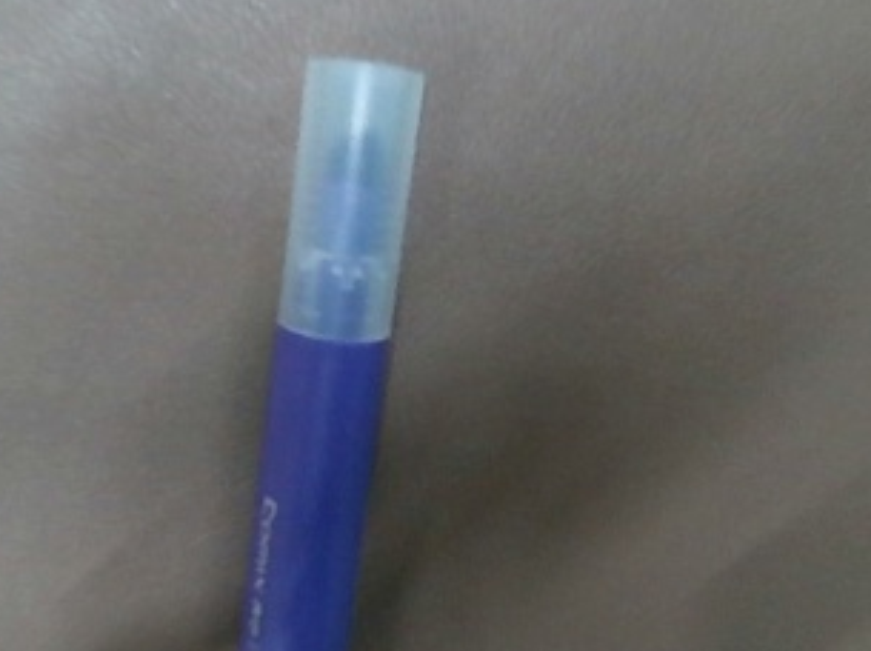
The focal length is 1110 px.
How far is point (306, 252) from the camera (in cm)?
14.3
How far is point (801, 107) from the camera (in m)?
0.14
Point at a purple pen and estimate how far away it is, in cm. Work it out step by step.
Position in the image: (358, 138)
Edges: (254, 514), (362, 528)
Span in the image = √((362 - 254)² + (528 - 514)²) = 109 px
Actual span ≈ 1.4 cm
Distance from the camera = focal length × actual span / span in the image = 1110 × 1.4 / 109 = 14.3 cm
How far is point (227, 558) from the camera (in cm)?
15.5
